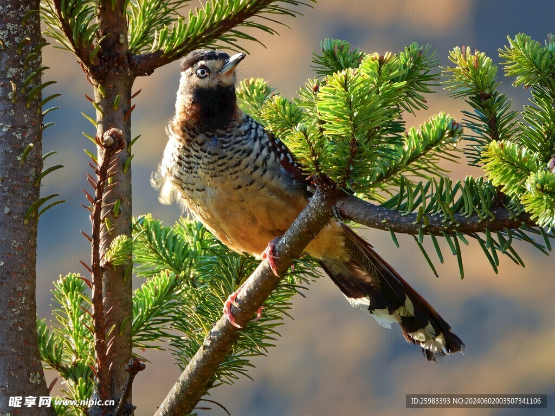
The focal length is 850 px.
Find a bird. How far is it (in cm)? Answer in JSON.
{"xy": [273, 200], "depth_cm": 66.3}
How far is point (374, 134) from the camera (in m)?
0.451
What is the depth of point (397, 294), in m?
0.679
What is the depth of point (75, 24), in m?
0.511
